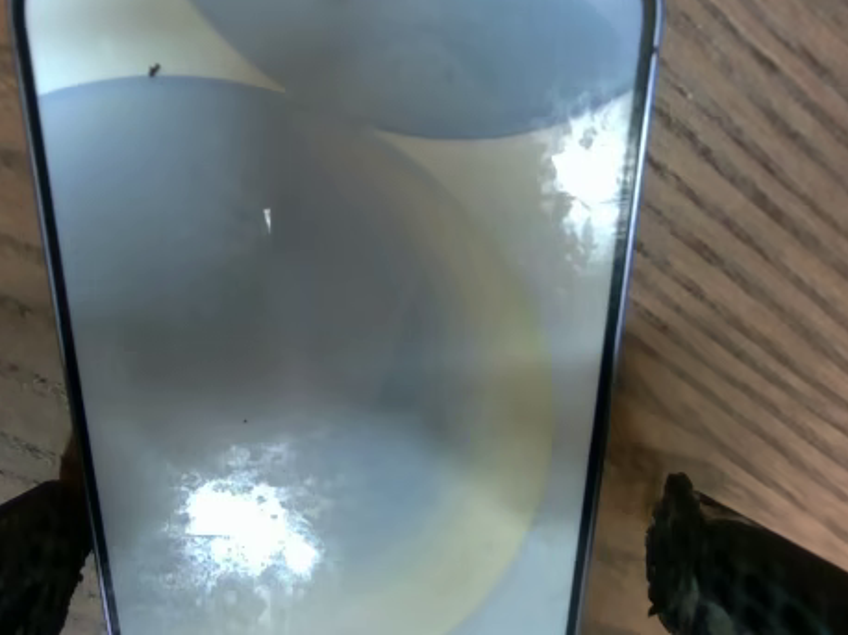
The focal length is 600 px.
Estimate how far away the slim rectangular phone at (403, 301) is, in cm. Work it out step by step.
Actual span: about 8.2 cm
Edges: (56, 301), (623, 301)
Apparent span = 623 - 56 = 567 px
Distance from the camera = focal length * actual span / apparent span = 600 * 8.2 / 567 = 8.7 cm
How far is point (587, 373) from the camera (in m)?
0.09
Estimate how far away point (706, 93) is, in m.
0.08
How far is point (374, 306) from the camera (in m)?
0.09
